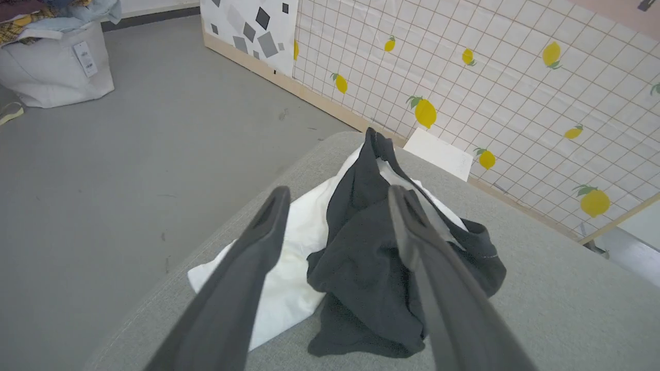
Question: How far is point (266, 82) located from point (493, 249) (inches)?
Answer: 47.5

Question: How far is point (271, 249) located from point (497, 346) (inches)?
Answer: 2.6

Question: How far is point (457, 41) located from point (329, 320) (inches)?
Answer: 31.9

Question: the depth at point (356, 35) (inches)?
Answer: 33.9

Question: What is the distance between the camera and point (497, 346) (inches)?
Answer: 2.0

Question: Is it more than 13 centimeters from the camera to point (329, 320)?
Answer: Yes

